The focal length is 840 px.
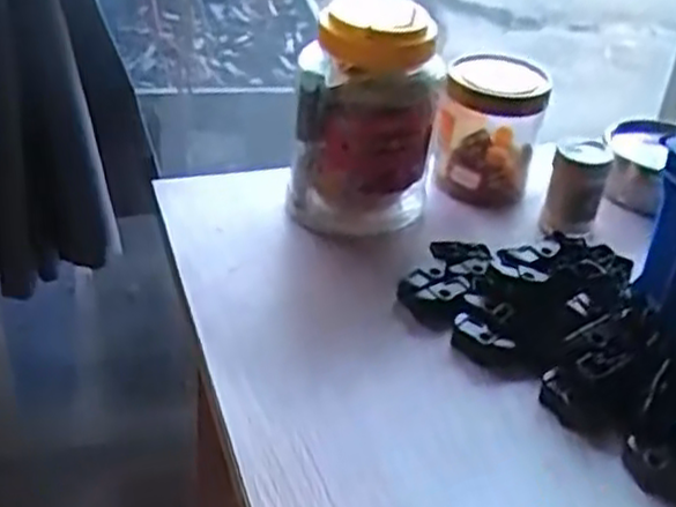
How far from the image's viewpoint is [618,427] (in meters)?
0.498

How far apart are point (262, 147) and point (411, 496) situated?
86.9 centimetres

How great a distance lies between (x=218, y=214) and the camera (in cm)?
67.5

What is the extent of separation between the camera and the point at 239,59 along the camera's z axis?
141.5 cm

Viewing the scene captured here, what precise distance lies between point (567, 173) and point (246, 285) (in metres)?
0.269

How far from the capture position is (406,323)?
23.52 inches

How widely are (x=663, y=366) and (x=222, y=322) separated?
28.6 cm

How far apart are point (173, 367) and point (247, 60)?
572mm

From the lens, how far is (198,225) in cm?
64.5

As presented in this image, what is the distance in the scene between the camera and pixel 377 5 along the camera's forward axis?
0.619 meters

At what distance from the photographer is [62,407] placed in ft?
4.263

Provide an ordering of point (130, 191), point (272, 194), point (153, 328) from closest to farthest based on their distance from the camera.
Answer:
point (272, 194) < point (130, 191) < point (153, 328)

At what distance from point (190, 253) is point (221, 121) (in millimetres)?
668

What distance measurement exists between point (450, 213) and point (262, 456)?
301mm

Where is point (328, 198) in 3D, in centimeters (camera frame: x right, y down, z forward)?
(-0.7, -4.4, 66.8)

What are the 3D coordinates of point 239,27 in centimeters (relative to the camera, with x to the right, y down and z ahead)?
(-18.1, -41.8, 154.7)

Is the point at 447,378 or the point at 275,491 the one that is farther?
the point at 447,378

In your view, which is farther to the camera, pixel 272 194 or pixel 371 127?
pixel 272 194

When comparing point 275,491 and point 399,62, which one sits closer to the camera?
point 275,491

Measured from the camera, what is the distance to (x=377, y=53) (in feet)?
1.939

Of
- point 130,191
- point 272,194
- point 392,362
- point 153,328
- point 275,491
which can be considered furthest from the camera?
point 153,328

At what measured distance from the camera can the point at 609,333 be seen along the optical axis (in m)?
0.538

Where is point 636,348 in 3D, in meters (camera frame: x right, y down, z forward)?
(0.188, 0.060, 0.533)
